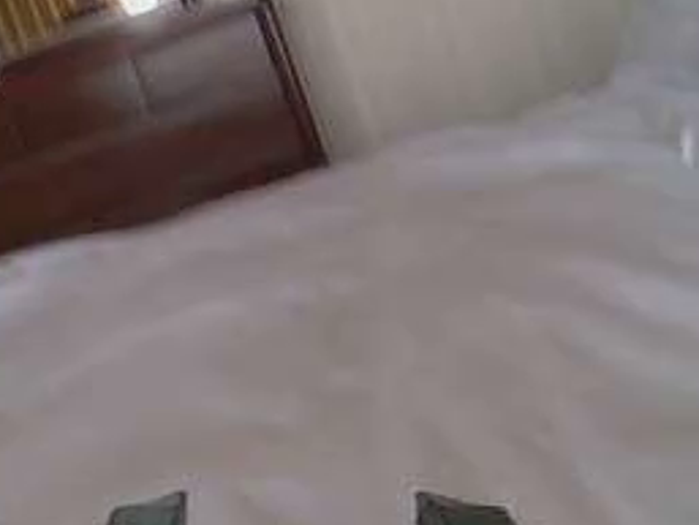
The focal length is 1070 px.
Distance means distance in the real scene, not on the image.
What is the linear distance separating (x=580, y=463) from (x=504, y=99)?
2.89 metres

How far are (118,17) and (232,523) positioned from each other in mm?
2875

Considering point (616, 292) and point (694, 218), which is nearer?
point (616, 292)

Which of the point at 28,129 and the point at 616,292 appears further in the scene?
the point at 28,129

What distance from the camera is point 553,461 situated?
477 millimetres

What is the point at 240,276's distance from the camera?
3.130ft

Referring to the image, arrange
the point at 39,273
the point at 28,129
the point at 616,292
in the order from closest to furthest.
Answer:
the point at 616,292, the point at 39,273, the point at 28,129

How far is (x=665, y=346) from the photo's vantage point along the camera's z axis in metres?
0.55

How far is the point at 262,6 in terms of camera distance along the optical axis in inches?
108.80

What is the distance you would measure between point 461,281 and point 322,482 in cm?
23.9

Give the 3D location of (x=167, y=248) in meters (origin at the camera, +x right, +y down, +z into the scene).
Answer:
(-0.203, -0.014, 1.175)

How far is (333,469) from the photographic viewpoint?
538 millimetres

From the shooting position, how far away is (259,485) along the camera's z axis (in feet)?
1.78

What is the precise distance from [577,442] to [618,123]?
0.70 meters

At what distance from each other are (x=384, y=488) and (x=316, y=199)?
73.2cm

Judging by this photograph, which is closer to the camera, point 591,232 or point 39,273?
point 591,232

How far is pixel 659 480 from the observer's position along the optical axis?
1.446ft

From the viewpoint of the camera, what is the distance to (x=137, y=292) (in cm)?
102.3

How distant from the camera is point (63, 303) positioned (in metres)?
1.08

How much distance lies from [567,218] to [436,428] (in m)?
0.30

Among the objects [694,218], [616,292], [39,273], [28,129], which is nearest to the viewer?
[616,292]

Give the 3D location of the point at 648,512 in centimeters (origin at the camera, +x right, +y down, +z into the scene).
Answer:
(11.5, 9.7, 42.3)

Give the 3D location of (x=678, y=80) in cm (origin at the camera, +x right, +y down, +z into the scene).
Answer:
(35.9, -19.9, 121.3)
